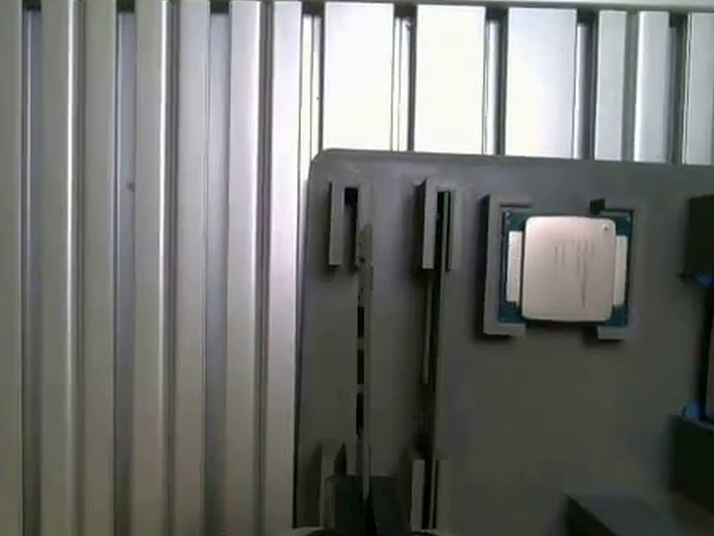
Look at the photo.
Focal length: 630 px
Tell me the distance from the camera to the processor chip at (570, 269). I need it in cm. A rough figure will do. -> 26
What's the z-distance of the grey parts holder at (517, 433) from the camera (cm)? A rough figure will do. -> 27
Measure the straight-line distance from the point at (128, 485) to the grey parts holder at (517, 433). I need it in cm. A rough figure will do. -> 17
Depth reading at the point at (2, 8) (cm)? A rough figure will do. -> 26
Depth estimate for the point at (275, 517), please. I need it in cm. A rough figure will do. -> 26
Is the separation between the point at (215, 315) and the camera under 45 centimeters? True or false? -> true
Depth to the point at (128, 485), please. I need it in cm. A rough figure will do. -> 26
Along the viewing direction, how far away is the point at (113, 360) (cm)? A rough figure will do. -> 26
